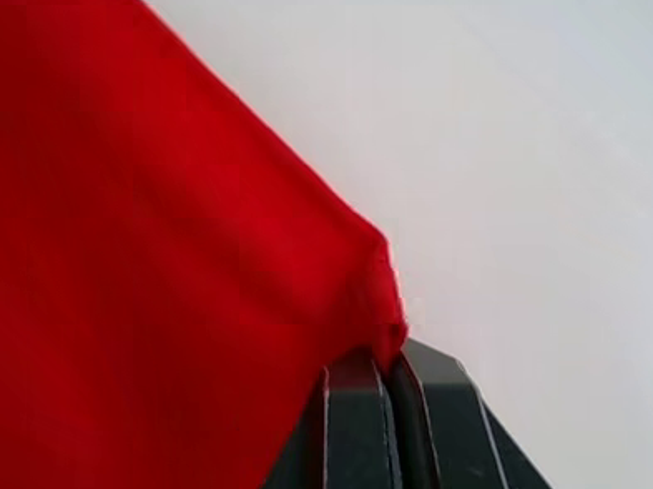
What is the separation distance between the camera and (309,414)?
0.232 ft

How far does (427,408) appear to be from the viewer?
2.76 inches

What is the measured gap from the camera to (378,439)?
6.6 centimetres

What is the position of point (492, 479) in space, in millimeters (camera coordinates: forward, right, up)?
(63, 16, -23)

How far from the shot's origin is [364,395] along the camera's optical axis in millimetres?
72

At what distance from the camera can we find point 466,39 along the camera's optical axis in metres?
0.260

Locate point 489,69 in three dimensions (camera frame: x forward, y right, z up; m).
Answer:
(0.253, 0.063, 0.067)

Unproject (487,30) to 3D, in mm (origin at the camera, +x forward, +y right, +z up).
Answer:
(268, 65, 86)

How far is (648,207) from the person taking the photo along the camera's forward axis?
0.233 meters

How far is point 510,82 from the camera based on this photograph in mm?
252

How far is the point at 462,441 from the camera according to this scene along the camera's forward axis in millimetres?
66

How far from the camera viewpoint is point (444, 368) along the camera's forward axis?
0.078 m
